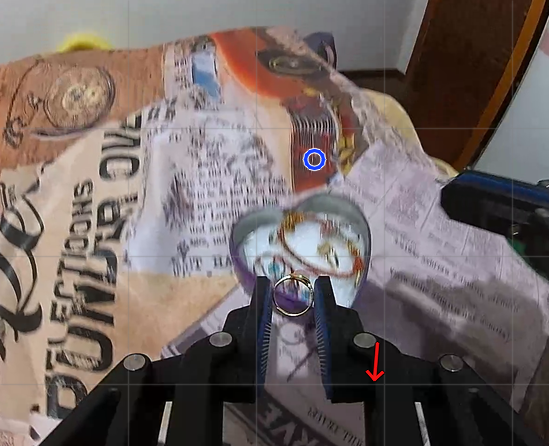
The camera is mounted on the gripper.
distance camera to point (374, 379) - 2.5 inches
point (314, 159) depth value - 11.5 inches
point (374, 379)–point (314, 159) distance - 10.0 inches
